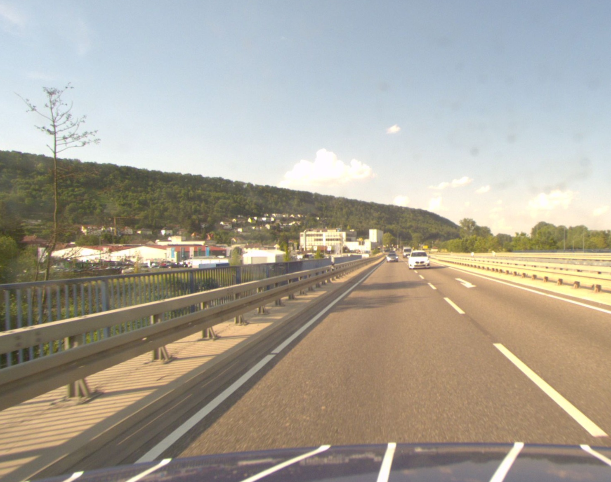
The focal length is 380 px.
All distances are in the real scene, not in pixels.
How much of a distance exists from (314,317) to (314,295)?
3988mm

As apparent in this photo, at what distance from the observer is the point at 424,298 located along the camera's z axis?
38.1ft

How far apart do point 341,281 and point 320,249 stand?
134 feet

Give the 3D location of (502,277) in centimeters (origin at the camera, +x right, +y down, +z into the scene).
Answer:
(980, 180, 1687)

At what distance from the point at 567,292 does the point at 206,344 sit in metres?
10.3

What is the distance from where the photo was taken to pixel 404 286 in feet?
51.2

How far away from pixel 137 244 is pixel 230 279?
10.7 m

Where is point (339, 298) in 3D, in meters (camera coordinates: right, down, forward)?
(1.37, 2.12, 13.66)

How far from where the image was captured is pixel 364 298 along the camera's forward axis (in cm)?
1346

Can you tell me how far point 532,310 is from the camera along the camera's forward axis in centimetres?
822

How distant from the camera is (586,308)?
7812mm

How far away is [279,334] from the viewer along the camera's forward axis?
806 cm

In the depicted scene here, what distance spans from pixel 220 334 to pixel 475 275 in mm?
15717

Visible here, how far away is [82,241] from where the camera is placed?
1812cm

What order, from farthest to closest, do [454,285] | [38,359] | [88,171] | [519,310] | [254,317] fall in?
[88,171] → [454,285] → [254,317] → [519,310] → [38,359]

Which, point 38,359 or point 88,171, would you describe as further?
point 88,171

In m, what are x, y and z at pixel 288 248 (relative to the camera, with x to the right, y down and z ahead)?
(-1.64, 1.26, 57.08)

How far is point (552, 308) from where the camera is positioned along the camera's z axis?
811 centimetres

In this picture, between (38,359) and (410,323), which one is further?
(410,323)

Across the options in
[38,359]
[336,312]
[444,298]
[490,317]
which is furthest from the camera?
[444,298]

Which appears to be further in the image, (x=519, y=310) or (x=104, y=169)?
(x=104, y=169)

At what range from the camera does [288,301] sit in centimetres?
1211

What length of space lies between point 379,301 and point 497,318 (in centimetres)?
503
